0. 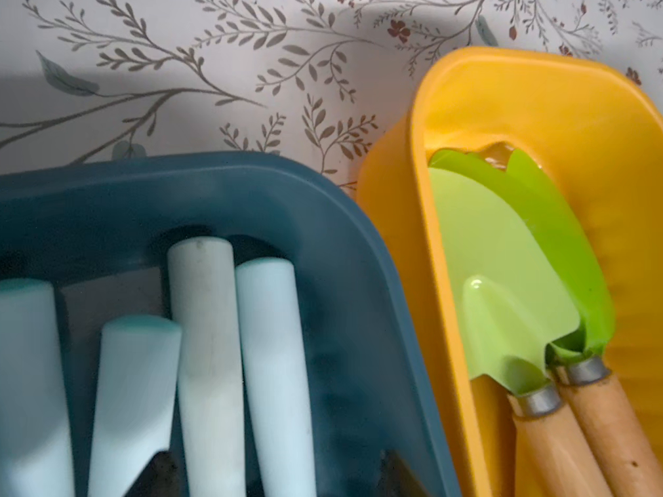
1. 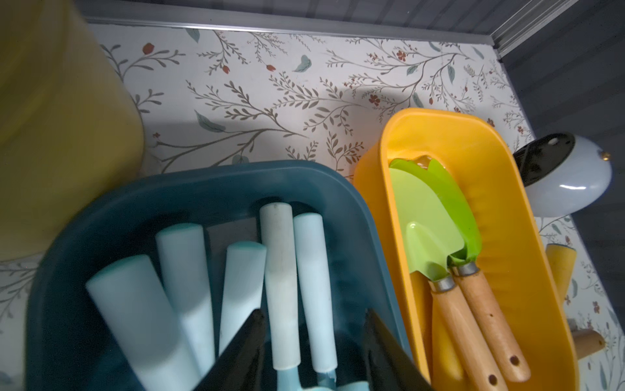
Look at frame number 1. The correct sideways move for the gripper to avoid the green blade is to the left.
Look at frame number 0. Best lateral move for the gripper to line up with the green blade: right.
